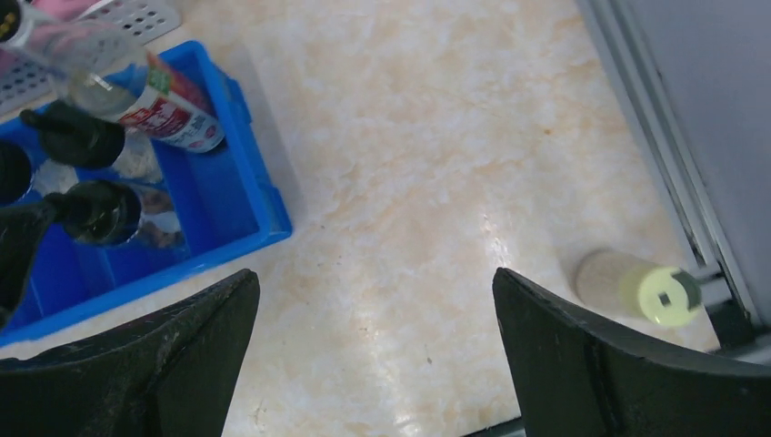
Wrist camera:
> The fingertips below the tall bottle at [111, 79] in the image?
yes
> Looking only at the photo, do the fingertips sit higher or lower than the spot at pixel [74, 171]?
lower
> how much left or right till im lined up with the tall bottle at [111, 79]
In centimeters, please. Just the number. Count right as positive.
-18.3
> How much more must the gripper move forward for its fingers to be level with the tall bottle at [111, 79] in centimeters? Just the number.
16.5
